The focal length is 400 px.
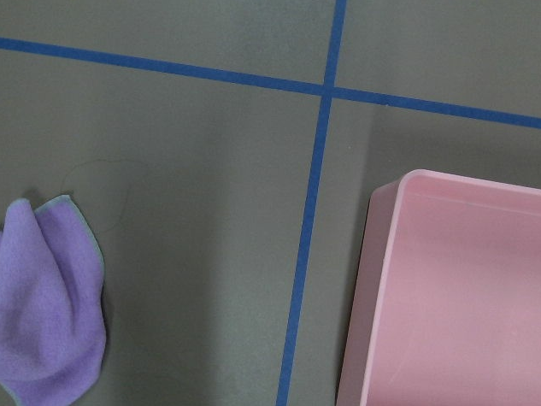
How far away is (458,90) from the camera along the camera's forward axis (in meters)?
0.367

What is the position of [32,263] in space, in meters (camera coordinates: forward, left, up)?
(0.321, 0.193, -0.049)

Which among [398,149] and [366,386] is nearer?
[366,386]

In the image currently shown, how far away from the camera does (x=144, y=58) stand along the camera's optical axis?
0.363 metres

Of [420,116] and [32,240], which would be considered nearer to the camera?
[32,240]

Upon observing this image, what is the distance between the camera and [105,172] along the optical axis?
0.365m

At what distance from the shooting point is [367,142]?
0.367m

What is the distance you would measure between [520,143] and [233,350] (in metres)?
0.332

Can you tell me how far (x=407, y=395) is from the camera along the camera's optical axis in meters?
0.368

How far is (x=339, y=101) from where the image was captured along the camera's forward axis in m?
0.366

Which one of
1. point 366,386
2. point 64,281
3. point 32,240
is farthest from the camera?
point 64,281

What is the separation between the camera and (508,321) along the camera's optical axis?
0.367 meters

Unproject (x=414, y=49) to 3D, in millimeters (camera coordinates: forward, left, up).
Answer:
(366, -133, 143)

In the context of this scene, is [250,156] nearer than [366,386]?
No

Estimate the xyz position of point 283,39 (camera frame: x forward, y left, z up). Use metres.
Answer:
(0.364, -0.012, 0.151)

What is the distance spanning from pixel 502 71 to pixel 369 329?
273 mm

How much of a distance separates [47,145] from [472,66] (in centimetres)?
40.1

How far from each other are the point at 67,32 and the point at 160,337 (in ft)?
0.965

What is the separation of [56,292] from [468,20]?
0.441 metres

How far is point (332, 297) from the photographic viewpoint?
369 mm

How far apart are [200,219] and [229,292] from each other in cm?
7.4

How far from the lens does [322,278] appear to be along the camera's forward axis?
0.368m

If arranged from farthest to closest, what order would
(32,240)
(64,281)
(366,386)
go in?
(64,281) > (32,240) > (366,386)
